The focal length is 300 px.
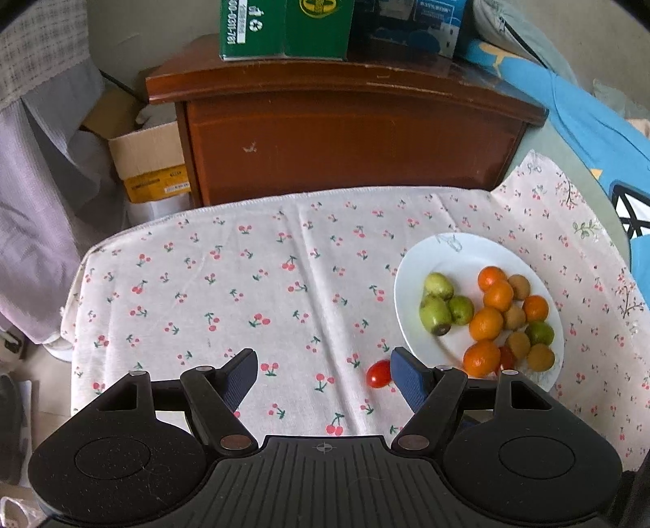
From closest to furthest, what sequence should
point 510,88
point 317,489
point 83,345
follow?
point 317,489 < point 83,345 < point 510,88

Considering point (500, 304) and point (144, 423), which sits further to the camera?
point (500, 304)

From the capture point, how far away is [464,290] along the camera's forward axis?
0.948 feet

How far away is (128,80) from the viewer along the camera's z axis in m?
0.452

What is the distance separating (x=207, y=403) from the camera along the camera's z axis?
76 mm

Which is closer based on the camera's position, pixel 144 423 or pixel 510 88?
pixel 144 423

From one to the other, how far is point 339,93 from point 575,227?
0.336 meters

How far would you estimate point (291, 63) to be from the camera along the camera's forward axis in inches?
8.41

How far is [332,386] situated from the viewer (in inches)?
8.88

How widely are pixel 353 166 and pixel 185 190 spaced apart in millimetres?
287

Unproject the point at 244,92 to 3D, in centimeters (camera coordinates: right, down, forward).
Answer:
(-7.4, -16.9, 22.8)

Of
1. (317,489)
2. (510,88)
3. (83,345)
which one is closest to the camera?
(317,489)

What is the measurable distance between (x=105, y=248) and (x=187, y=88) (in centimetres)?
19.9

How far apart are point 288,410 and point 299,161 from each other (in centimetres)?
25.5

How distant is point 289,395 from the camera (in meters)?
0.218

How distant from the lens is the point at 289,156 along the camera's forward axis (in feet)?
1.024

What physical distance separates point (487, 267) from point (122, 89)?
741 mm

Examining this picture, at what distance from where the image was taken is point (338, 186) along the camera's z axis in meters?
0.363

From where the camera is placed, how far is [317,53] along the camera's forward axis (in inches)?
8.43

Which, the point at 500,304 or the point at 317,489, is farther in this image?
the point at 500,304

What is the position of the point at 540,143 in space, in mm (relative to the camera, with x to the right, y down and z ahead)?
(314, -201, 327)

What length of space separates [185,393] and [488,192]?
0.463m

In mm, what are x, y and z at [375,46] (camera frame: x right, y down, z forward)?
(68, -325, 325)
